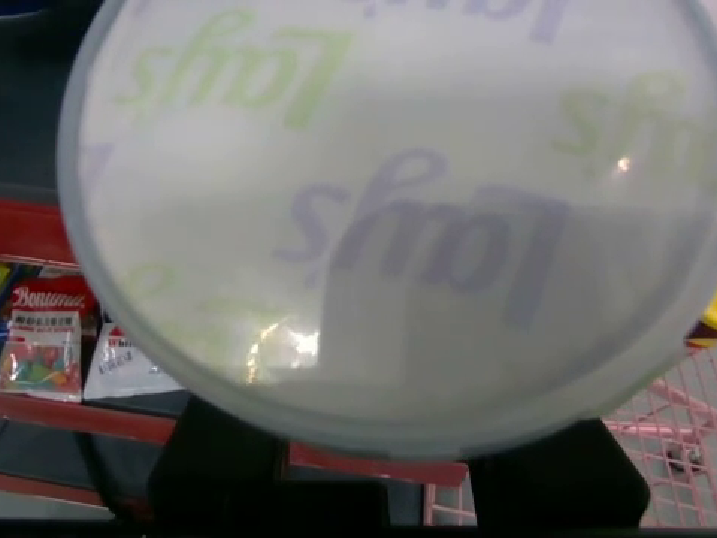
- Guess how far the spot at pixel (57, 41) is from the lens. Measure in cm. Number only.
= 36.2
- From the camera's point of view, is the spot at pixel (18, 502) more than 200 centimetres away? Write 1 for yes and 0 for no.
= 0
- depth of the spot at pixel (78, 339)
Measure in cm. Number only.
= 64.3
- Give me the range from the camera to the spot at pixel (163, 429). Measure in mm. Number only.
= 636
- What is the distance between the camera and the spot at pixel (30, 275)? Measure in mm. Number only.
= 694
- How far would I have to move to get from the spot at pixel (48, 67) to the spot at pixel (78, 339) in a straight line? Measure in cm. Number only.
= 41.1
